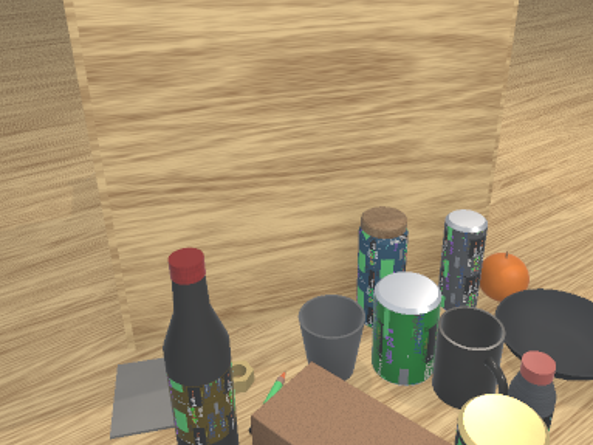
Who's farther from the camera here, point column 527, row 400 or the can at column 462, row 258? Return JSON. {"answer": "can at column 462, row 258"}
Estimate how far from the lens point column 64, row 106 is. Give it in metres. Return JSON. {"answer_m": 1.529}
Where along the depth axis is point column 147, row 250, counting from the camera, in metres? Return JSON. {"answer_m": 0.690}
How far away from the viewer does point column 428, row 343 sit, in metres? Return JSON. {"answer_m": 0.659}
